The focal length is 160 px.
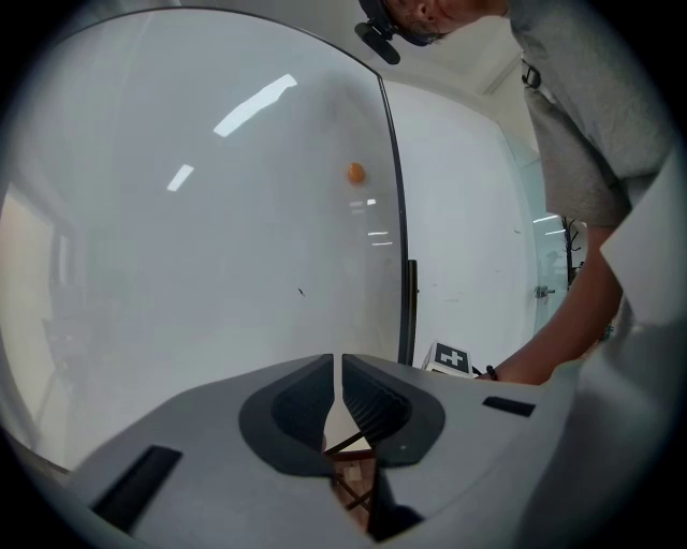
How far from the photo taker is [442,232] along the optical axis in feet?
2.371

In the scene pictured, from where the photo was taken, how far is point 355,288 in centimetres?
22.4

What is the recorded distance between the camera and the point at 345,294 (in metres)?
0.213

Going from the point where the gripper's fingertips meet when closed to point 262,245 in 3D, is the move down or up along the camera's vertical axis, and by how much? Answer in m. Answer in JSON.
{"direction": "up", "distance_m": 0.083}

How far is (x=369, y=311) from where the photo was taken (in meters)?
0.240

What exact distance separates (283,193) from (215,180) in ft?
0.241

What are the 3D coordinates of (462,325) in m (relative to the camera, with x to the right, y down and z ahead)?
(0.631, 0.275, 0.729)

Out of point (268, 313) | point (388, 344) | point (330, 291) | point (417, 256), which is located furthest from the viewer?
point (417, 256)

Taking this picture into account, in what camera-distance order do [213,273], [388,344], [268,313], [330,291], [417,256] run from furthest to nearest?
[417,256], [388,344], [330,291], [268,313], [213,273]

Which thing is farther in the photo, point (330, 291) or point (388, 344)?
point (388, 344)

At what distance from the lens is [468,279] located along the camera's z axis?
732 mm

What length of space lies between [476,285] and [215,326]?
104.0cm

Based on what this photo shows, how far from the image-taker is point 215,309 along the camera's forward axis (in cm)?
12.6

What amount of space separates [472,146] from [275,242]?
1404 mm

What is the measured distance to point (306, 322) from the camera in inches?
7.10

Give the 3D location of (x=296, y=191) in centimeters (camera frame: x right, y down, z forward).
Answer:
(-5.5, -9.7, 17.3)

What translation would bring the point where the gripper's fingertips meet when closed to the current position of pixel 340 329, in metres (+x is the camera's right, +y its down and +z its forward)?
(-0.012, 0.021, 0.099)

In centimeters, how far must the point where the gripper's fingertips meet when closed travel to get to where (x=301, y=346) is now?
9.3

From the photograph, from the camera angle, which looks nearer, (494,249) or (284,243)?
(284,243)

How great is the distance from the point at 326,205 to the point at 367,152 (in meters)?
0.149

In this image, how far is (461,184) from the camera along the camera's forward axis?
0.735 meters

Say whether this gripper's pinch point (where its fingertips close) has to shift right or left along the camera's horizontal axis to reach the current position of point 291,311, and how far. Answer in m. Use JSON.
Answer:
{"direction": "left", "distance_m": 0.065}

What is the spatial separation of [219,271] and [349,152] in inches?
9.62

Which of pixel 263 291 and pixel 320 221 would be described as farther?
pixel 320 221

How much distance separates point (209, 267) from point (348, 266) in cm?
15.9

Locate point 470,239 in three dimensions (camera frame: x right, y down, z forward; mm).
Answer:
(687, -187, 735)

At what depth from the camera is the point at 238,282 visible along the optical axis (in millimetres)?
139
